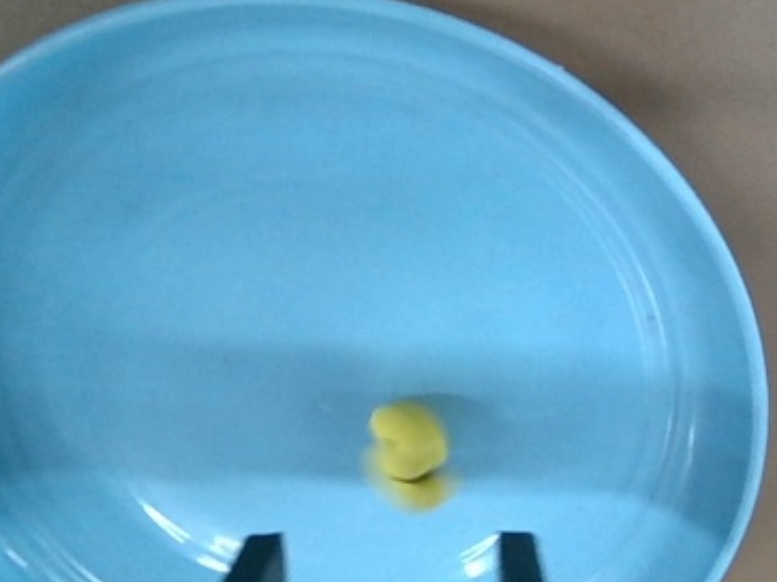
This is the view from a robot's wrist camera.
With pixel x increasing to the right, is the blue plate located at (73, 277)'s x-coordinate minus the image centre's x positive or negative?
Answer: negative
To keep the part of the blue plate located at (73, 277) in the shot while discarding one half, left or right, which half goes?
Answer: right
